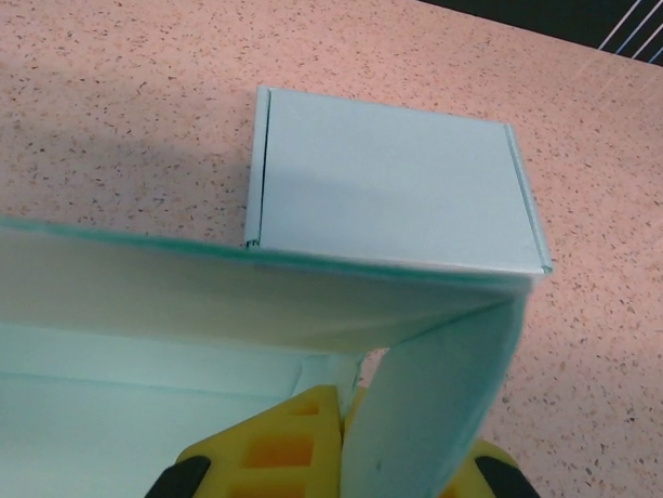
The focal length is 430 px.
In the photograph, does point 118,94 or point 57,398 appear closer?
point 57,398

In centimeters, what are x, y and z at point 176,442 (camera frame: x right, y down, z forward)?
(-6.6, 8.3, 17.9)

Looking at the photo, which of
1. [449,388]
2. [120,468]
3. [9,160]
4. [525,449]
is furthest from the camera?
[9,160]

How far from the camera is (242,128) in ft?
0.882

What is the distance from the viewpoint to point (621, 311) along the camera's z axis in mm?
259

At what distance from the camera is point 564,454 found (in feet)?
0.683

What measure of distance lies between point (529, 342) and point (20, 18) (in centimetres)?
37.5

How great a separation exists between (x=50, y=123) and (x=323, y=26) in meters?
0.210

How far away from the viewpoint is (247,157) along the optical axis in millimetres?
259

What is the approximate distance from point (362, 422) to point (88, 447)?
6.01 inches

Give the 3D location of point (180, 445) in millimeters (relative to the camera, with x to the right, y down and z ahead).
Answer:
(-65, 84, 179)

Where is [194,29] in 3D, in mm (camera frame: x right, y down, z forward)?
(-99, -157, 305)

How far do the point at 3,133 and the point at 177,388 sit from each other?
175mm

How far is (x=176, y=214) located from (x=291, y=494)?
196mm

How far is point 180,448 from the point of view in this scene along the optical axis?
178 millimetres

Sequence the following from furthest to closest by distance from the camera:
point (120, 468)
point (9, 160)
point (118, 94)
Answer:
point (118, 94) > point (9, 160) > point (120, 468)

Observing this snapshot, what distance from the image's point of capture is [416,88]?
323 mm

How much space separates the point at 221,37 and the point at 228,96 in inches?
2.38

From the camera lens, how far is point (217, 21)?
0.314m

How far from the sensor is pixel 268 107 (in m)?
0.227

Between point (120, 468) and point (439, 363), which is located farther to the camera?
point (120, 468)

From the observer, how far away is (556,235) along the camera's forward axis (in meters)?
0.279

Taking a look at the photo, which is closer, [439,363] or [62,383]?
[439,363]
